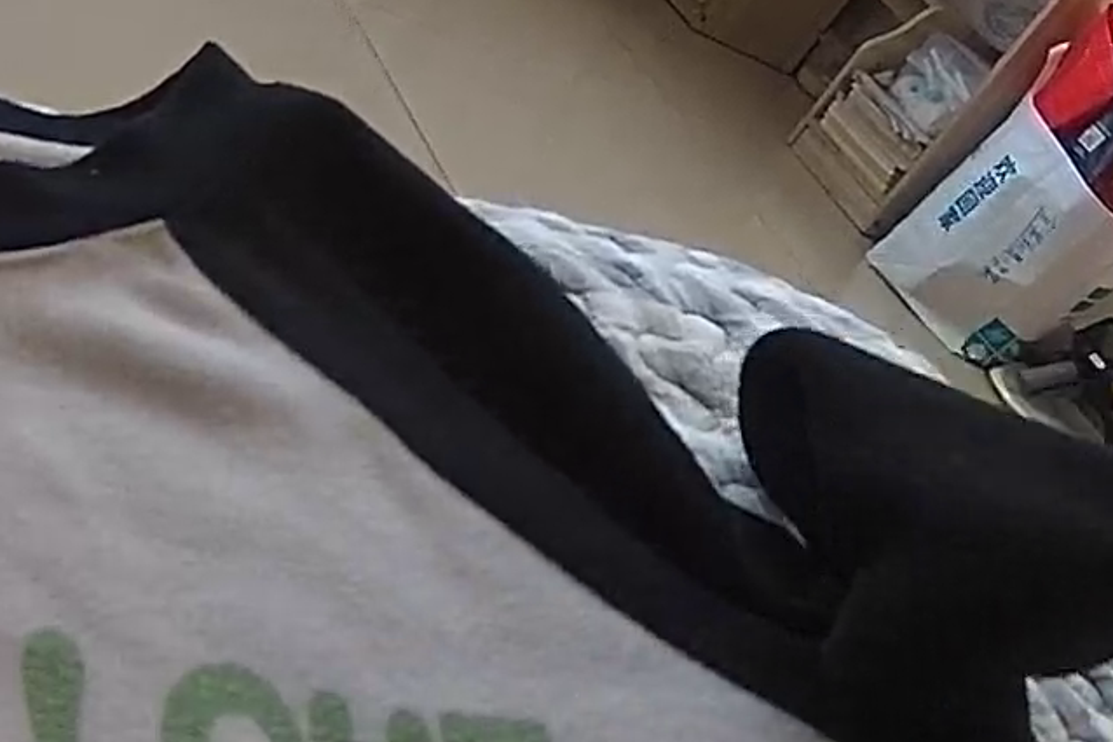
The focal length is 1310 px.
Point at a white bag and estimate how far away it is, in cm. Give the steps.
Pixel: (1012, 240)
Edges: (947, 177), (1074, 309)
Span in the image = √((1074 − 947)² + (309 − 177)²) = 183 px
Real span ≈ 26.3 cm
Distance = focal length × real span / span in the image = 1310 × 26.3 / 183 = 188.3 cm
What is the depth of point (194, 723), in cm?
15.6
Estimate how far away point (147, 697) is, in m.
0.155
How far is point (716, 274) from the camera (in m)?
0.375
